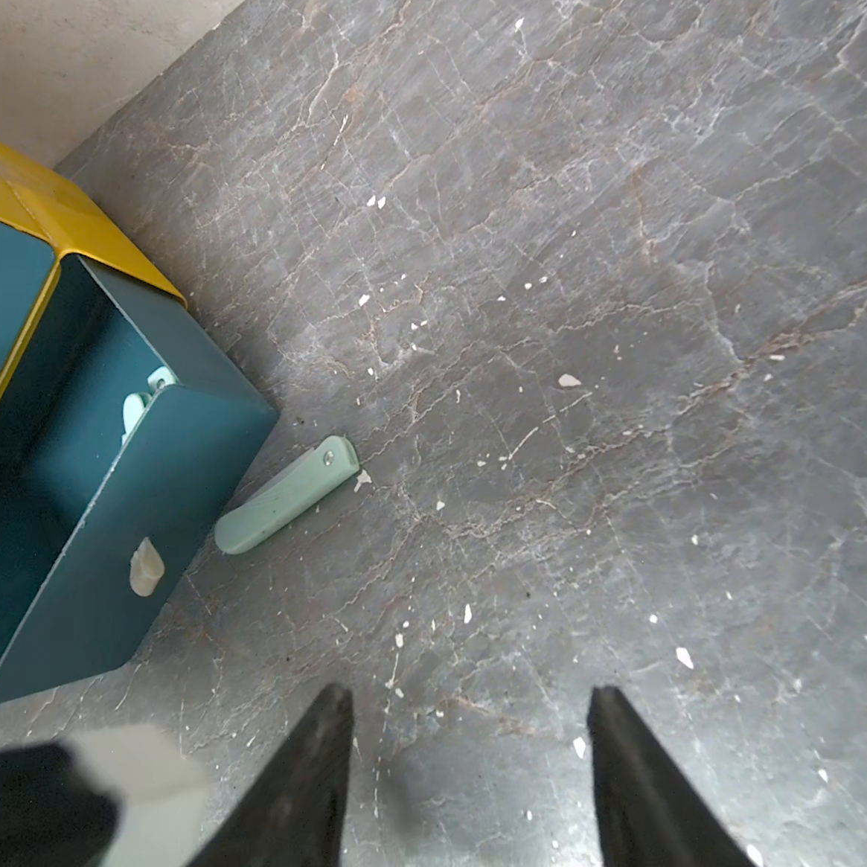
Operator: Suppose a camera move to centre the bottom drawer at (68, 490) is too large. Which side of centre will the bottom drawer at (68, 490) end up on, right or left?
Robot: Right
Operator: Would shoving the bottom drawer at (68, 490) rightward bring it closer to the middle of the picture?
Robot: Yes
